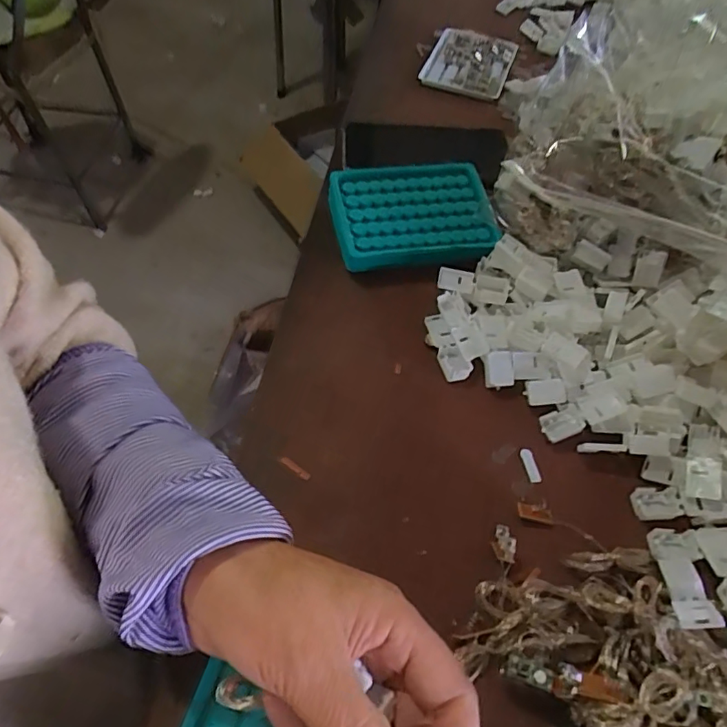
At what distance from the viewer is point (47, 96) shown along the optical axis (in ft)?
5.018

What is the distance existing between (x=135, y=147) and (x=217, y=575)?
1.780 metres

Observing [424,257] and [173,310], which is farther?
[173,310]

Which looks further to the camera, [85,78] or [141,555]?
[85,78]

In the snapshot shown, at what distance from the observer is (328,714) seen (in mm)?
188

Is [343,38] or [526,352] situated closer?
[526,352]

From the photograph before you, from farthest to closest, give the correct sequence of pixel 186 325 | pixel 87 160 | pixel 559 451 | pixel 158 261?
pixel 87 160, pixel 158 261, pixel 186 325, pixel 559 451

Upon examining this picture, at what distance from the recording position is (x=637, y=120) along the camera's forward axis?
0.386 metres

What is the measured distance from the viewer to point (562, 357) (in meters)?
0.364

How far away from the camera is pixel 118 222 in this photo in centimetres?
152.4

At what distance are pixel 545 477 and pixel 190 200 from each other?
163.1 cm

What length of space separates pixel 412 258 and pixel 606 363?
166mm

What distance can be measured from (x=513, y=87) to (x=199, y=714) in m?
0.664

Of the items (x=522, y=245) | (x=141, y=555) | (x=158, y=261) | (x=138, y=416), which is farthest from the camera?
(x=158, y=261)

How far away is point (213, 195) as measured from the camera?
64.39 inches

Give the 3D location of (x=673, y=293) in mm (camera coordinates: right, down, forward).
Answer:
(216, -49, 364)

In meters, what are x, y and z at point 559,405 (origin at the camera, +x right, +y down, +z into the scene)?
(0.137, 0.029, 0.365)

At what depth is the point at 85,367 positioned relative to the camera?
312mm

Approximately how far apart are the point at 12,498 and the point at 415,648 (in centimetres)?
17.8

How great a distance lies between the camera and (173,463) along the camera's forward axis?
250 mm

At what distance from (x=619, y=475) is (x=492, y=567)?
113mm

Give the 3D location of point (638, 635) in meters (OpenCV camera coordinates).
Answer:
(0.152, 0.150, 0.289)

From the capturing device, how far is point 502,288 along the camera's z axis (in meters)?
0.414
